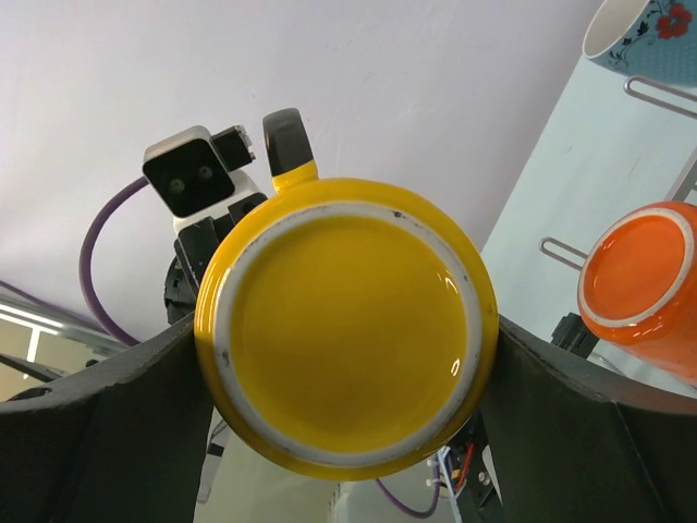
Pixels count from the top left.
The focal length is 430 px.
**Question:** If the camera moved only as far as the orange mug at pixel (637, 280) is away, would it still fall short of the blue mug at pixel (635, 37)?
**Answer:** yes

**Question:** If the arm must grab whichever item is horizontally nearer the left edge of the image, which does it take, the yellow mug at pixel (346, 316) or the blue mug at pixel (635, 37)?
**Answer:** the yellow mug

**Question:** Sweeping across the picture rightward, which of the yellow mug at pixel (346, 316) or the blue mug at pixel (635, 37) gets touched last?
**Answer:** the blue mug

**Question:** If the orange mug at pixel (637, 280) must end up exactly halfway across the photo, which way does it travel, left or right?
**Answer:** left

